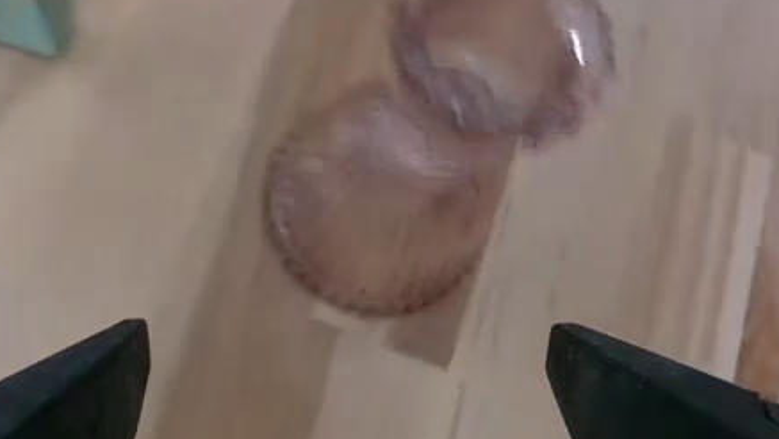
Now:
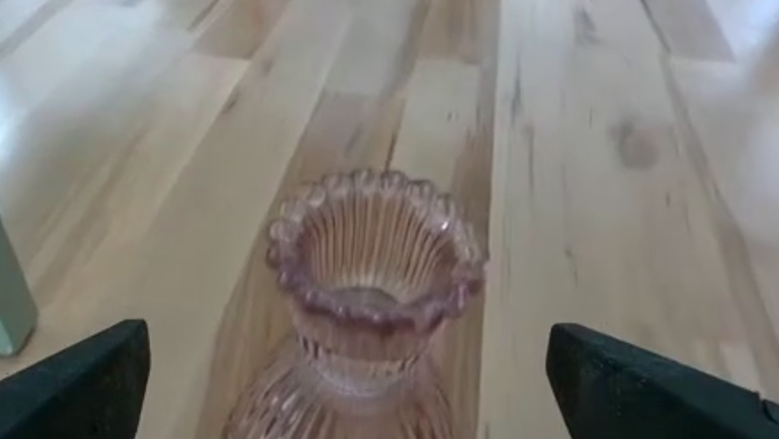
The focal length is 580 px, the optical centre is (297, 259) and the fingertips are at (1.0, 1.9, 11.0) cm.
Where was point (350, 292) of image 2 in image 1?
[451, 73]
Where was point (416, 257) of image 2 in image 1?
[531, 58]
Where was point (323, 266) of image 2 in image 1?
[437, 34]
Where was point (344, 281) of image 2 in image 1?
[451, 53]
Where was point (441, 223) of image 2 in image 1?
[574, 41]
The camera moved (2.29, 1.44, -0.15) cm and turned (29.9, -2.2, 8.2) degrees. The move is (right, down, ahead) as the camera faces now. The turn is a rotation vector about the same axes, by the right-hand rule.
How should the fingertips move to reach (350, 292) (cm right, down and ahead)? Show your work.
Same point in image 1: (451, 73)
Lens distortion: small
Corrected for the turn = (451, 73) rotated by (-29.9, 2.2, -8.2) degrees = (464, 361)
Shift in x = 464 − 350 = 114 px
Pixels from centre = 464 − 297 = 167 px
Depth = (focal length × move right − pixels from centre × move ahead) ÷ shift = (580 × 2.29 − 167 × (-0.15)) ÷ 114 = (1328.2 − (-25.05)) ÷ 114 = 1353.25 ÷ 114 = 11.9 cm
Right of the camera = (x − centre x) × depth ÷ focal length = (350 − 297) × 11.9 ÷ 580 = 1.1 cm
Down from the camera = (y − centre y) × depth ÷ focal length = (292 − 259) × 11.9 ÷ 580 = 0.7 cm
Offset = (right, down, depth) − fingertips = (1.1, 0.7, 11.9) − (1.0, 1.9, 11.0) = (0.1, -1.2, 0.9) cm
Would the fingertips close on that exact spot? maybe
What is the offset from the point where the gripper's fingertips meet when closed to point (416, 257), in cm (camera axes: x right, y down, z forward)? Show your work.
Same point in image 1: (531, 58)
Lens distortion: small
Corrected for the turn = (531, 58) rotated by (-29.9, 2.2, -8.2) degrees = (536, 336)
Shift in x = 536 − 416 = 120 px
Pixels from centre = 536 − 297 = 239 px
Depth = (focal length × move right − pixels from centre × move ahead) ÷ shift = (580 × 2.29 − 239 × (-0.15)) ÷ 120 = (1328.2 − (-35.85)) ÷ 120 = 1364.05 ÷ 120 = 11.4 cm
Right of the camera = (x − centre x) × depth ÷ focal length = (416 − 297) × 11.4 ÷ 580 = 2.3 cm
Down from the camera = (y − centre y) × depth ÷ focal length = (257 − 259) × 11.4 ÷ 580 = 0.0 cm
Offset = (right, down, depth) − fingertips = (2.3, 0.0, 11.4) − (1.0, 1.9, 11.0) = (1.3, -1.9, 0.4) cm
Would the fingertips close on that exact spot? maybe
